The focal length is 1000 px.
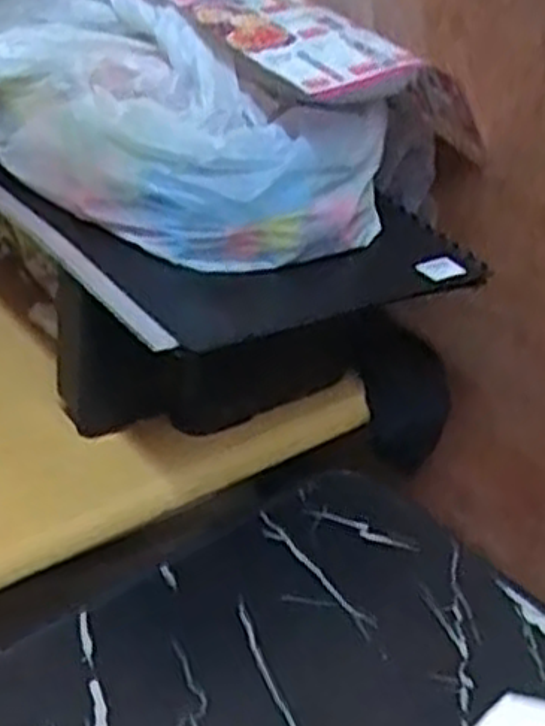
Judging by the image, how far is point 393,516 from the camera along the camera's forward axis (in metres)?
0.635

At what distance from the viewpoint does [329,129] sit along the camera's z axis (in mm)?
601

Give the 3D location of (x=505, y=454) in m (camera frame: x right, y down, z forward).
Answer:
(0.169, 0.068, 0.735)

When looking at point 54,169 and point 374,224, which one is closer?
point 54,169

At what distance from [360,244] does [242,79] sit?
0.392 feet

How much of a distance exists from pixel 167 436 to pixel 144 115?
193 mm

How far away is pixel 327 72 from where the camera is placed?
0.574 m

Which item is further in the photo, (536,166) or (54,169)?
(536,166)

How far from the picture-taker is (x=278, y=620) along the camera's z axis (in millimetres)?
560

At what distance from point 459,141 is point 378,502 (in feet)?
0.824

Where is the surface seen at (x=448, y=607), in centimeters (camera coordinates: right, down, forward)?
(10.5, 14.5, 58.8)

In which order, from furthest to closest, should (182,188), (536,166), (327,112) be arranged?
(536,166)
(327,112)
(182,188)

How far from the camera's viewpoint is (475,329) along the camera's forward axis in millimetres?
730

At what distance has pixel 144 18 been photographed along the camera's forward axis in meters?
0.632

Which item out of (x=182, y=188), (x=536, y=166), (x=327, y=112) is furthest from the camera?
(x=536, y=166)

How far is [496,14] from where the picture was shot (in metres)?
0.684

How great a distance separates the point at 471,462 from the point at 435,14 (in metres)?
0.316

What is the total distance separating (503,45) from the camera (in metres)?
0.683

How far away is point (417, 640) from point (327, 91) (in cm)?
31.2

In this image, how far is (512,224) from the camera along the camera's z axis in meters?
0.694

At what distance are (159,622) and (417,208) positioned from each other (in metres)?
0.351

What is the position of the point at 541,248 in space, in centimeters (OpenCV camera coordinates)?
(17.8, -7.5, 68.5)

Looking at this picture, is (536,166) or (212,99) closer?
(212,99)
